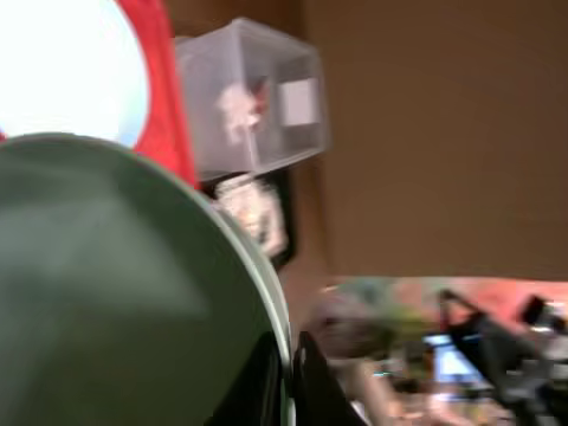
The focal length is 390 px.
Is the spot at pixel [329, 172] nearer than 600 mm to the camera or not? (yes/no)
No

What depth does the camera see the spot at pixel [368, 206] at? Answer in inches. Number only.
39.4

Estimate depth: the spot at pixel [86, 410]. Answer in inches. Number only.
5.3

